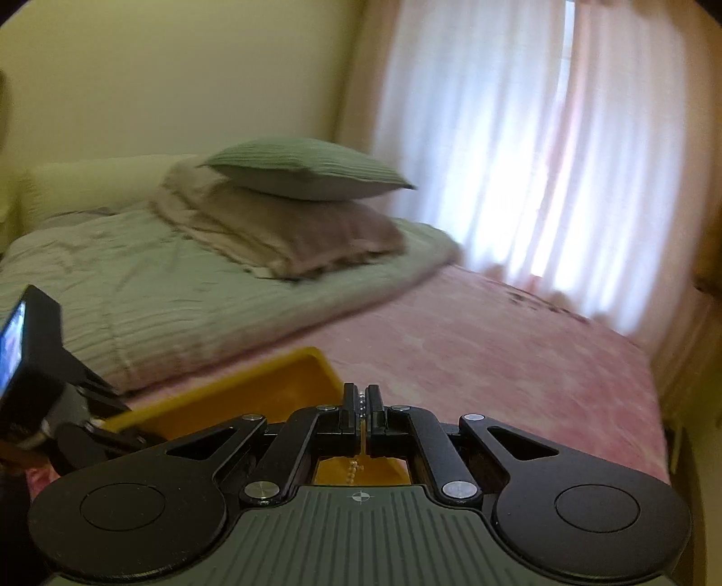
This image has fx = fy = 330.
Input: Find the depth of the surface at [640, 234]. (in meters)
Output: Looks like 1.203 m.
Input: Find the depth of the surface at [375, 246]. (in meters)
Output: Looks like 0.882 m.
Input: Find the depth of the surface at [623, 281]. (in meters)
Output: Looks like 1.326 m.
